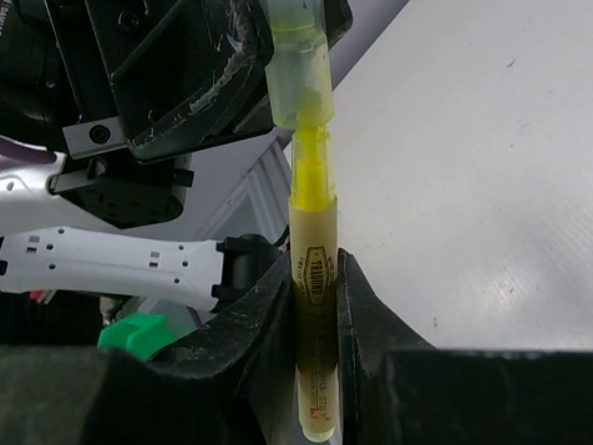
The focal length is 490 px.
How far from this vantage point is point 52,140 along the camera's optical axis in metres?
0.249

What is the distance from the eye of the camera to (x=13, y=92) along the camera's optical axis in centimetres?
22.5

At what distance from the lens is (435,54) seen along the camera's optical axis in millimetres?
587

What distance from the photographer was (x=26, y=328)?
1531mm

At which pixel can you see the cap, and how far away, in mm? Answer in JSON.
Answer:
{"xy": [289, 16], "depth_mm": 85}

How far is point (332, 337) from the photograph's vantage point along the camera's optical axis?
12.5cm

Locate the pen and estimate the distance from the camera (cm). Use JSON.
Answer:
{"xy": [315, 229], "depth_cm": 11.0}

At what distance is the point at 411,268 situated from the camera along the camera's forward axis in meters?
0.523

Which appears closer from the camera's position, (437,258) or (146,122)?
(146,122)

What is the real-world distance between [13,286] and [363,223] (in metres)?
0.366

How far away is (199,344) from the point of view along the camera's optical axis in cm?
8.3

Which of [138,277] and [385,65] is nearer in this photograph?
[138,277]

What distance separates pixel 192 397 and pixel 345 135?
0.645 metres

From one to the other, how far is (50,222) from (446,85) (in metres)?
0.438

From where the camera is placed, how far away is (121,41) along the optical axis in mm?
148

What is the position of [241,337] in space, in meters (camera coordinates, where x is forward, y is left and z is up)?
(0.087, 0.009, -0.020)

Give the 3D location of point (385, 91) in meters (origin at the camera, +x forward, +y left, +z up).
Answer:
(0.637, -0.119, 0.174)

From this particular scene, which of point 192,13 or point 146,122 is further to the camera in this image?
point 146,122

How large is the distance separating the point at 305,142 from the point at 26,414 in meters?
0.075
